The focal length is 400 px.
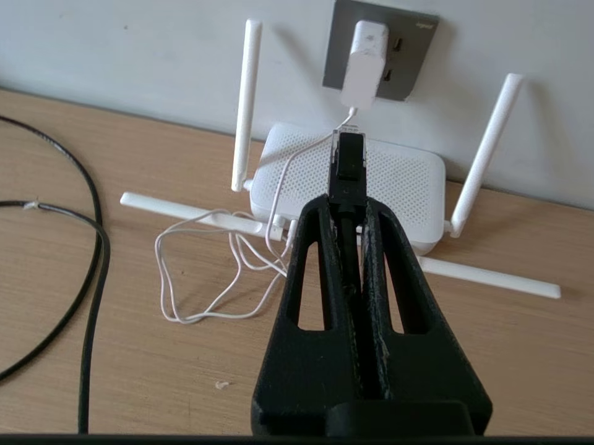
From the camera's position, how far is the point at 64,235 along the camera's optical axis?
15.57 inches

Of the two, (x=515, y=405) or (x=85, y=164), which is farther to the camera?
(x=85, y=164)

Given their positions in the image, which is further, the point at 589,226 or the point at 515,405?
the point at 589,226

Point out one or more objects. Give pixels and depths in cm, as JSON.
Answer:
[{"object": "wall socket", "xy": [404, 55], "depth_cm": 33.8}, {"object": "adapter", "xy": [366, 62], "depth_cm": 30.8}, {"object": "router", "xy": [404, 179], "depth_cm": 41.4}]

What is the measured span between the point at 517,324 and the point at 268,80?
336mm

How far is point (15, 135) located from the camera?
44.8cm

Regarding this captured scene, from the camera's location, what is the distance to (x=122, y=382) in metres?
0.34

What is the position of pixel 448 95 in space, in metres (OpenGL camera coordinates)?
(0.139, 0.117, -0.369)

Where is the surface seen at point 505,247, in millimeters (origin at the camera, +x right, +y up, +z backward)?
(223, -27, -426)

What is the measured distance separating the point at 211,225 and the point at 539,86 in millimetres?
328

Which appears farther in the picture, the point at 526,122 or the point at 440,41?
the point at 526,122

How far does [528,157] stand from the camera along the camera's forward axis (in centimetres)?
42.1

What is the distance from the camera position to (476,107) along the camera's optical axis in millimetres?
376

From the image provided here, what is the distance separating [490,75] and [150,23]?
0.30 m

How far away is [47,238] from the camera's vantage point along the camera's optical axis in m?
0.39

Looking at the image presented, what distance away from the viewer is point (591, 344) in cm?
37.5

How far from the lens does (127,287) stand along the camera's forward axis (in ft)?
1.23

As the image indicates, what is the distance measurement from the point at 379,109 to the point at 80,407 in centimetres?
36.9
